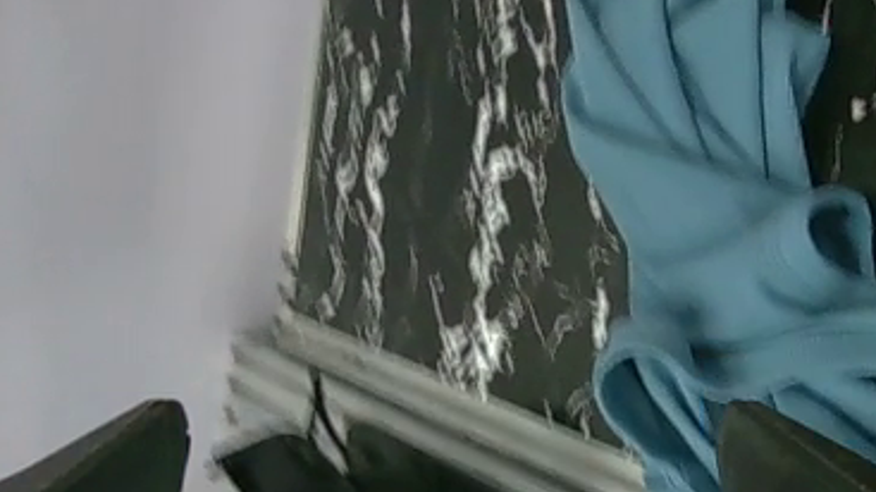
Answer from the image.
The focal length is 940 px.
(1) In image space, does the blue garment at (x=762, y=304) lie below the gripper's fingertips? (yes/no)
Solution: No
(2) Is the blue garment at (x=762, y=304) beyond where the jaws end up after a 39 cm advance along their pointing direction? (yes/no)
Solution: No
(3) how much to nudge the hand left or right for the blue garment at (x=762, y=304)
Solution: 13.4 cm to the right
